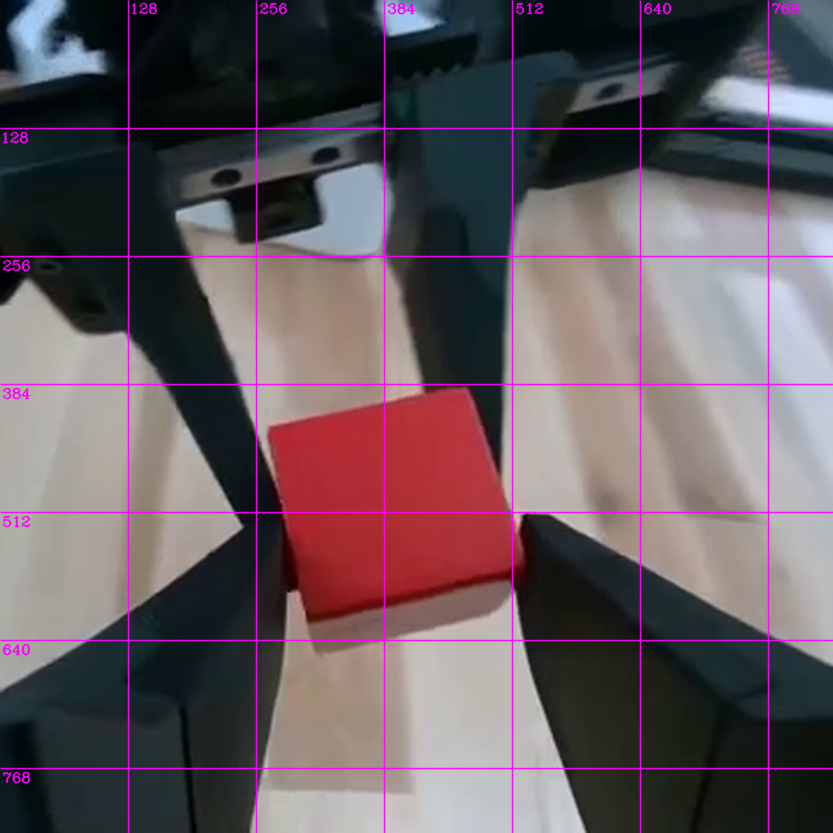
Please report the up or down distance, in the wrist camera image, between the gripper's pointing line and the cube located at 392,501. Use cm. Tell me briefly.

The cube located at 392,501 is 0.9cm up.

